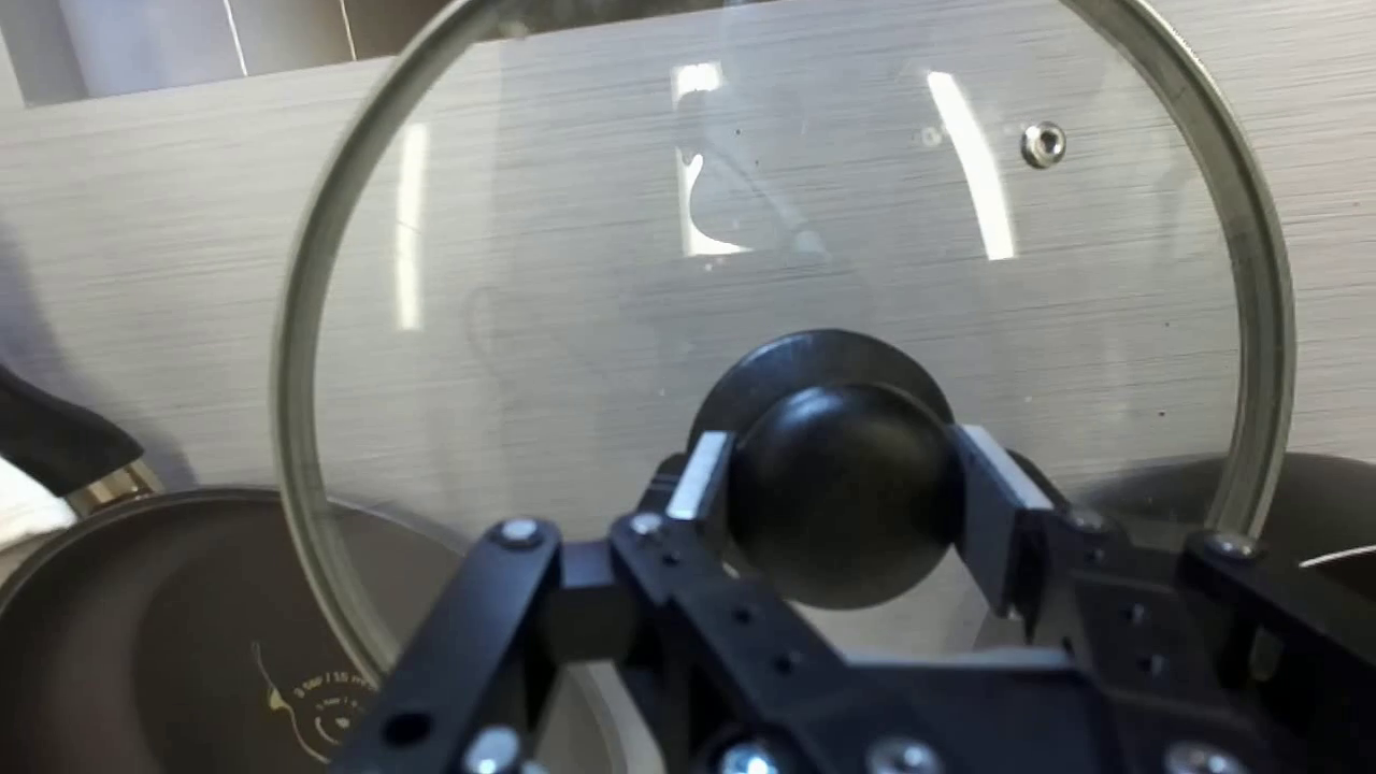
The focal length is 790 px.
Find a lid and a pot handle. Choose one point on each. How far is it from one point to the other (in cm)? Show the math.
Lid: pixel (632, 195), depth ≈ 33.9 cm
Pot handle: pixel (65, 444), depth ≈ 33.6 cm
Gap in the image plane ≈ 26.4 cm
Depth gap = 33.9 - 33.6 = 0.3 cm
Straight-line distance = sqrt(gap in the image plane^2 + depth gap^2) = sqrt(26.4^2 + 0.3^2) = 26.4 cm
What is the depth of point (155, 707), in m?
0.408
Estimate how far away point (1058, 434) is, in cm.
36.1
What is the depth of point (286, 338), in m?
0.196
